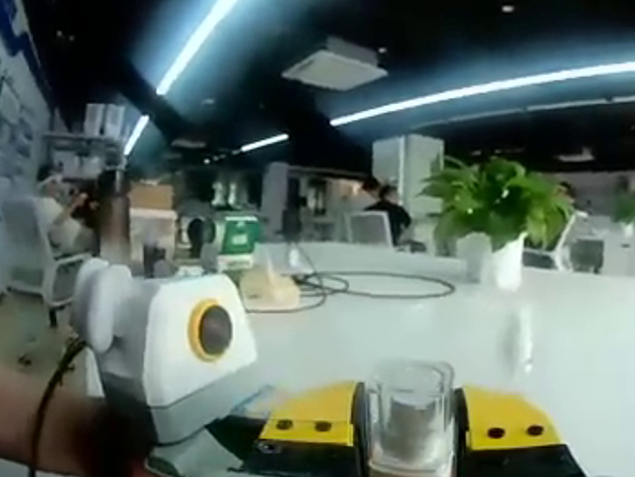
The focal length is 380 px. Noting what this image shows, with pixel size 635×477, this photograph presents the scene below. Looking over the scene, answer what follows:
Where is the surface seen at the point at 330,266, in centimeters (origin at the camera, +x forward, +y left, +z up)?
(115.9, -3.7, -8.4)

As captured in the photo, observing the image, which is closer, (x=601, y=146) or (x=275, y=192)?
(x=601, y=146)

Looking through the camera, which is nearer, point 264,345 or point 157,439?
point 157,439

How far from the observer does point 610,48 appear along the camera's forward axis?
237.1 cm

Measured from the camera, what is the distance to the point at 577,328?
0.480 metres

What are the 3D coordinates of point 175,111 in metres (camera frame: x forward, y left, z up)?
(5.082, 2.119, 1.701)

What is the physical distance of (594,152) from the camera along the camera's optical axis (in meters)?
3.967

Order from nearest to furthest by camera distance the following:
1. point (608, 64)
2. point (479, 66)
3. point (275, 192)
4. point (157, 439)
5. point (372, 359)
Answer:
point (157, 439) < point (372, 359) < point (608, 64) < point (479, 66) < point (275, 192)

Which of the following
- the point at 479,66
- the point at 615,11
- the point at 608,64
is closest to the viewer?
the point at 615,11

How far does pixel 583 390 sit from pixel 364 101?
4586 millimetres

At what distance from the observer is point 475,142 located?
4.906m

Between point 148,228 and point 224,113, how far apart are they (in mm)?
4690

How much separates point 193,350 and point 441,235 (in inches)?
31.40

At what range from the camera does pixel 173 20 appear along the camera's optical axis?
3.057 metres

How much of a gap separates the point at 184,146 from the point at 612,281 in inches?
226.88

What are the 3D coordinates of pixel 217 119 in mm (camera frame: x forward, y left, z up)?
(5389, 1540, 1677)

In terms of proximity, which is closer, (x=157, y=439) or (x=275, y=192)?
(x=157, y=439)

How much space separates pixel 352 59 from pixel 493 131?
2422 mm

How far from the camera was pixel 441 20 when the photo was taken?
2.745 metres

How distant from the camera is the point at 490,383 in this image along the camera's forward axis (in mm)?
351

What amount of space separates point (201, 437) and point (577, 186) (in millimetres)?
5345

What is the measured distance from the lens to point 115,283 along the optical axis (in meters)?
0.164

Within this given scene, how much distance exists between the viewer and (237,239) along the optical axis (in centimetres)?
77.9
